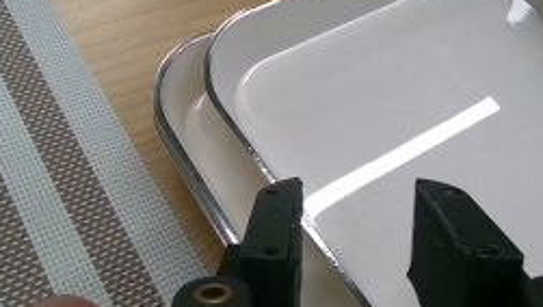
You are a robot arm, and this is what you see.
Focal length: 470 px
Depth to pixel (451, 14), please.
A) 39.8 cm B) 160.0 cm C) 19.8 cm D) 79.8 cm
C)
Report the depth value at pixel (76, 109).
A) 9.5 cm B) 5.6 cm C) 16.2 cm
C)
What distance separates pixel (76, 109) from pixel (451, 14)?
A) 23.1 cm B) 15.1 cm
B)
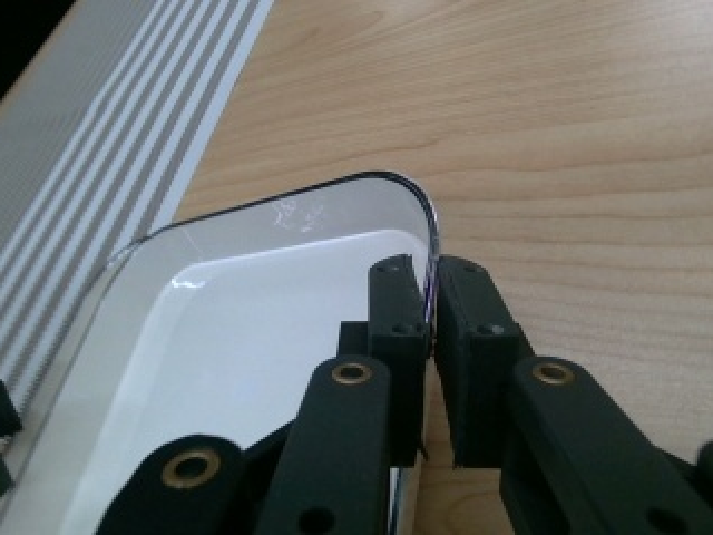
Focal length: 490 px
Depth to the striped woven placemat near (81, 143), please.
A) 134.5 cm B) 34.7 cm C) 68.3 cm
B)
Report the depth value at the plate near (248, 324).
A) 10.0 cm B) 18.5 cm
B)
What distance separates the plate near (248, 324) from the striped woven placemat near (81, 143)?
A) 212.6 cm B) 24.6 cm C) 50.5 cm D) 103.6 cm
B)
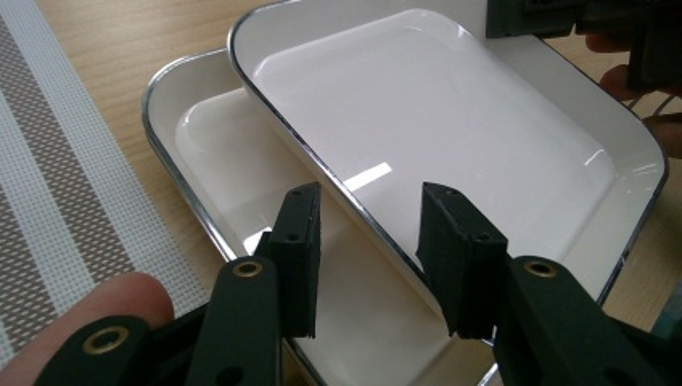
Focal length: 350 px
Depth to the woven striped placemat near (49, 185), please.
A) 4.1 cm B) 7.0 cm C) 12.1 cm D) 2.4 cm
C)
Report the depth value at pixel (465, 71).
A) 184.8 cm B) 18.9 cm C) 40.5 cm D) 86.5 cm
B)
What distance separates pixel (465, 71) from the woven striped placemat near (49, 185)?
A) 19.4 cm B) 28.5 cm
A)
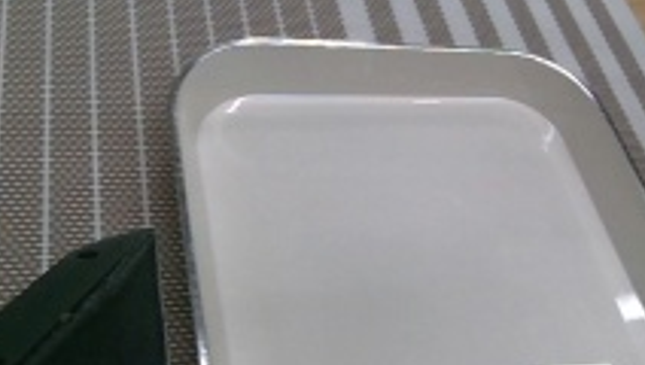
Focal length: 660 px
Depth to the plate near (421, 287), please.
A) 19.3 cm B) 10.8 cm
A)
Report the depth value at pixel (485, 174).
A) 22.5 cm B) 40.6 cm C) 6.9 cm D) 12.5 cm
A)
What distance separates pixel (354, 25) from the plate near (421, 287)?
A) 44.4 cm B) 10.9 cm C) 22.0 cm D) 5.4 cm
B)
